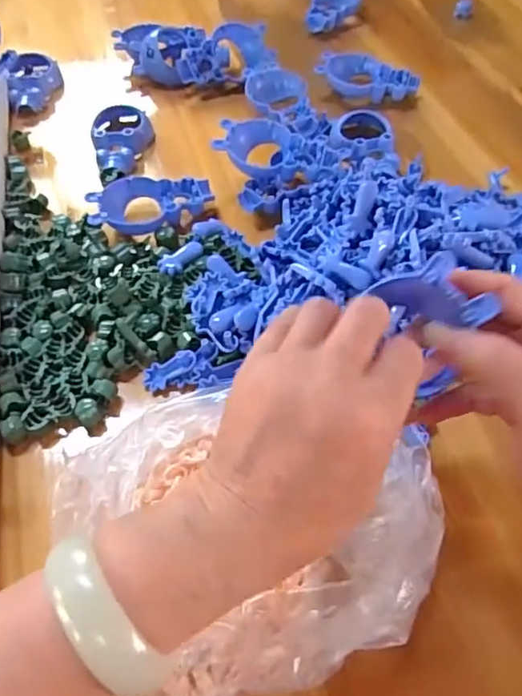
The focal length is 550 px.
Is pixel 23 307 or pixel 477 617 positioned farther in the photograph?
pixel 23 307

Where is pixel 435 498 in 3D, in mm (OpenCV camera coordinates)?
(96, 83, 305)

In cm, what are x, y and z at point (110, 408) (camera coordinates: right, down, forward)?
(-10.0, 4.0, 36.6)

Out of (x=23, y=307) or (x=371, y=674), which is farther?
(x=23, y=307)

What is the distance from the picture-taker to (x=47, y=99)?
0.60m

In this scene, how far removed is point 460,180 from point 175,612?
441 millimetres

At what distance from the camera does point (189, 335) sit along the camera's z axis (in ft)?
1.26

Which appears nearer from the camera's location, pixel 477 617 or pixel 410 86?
pixel 477 617

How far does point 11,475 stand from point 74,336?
103mm

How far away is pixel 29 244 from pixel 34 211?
0.05 meters

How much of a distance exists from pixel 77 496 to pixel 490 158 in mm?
451

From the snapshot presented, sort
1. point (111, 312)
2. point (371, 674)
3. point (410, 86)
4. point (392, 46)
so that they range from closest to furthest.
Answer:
point (371, 674) → point (111, 312) → point (410, 86) → point (392, 46)

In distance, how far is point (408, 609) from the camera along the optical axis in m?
0.27

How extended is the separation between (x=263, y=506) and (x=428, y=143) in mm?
440

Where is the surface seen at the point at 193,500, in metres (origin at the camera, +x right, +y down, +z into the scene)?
(-0.026, 0.060, 0.215)

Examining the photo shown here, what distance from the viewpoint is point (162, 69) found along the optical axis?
60.5cm

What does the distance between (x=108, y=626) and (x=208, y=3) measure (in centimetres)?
75.5

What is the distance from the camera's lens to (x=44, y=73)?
0.60 meters

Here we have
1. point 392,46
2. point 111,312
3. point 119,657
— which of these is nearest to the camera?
point 119,657

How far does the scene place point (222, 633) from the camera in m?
0.27

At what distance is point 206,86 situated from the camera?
0.59m

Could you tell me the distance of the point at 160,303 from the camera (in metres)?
0.40

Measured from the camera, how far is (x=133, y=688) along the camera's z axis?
20.0 cm
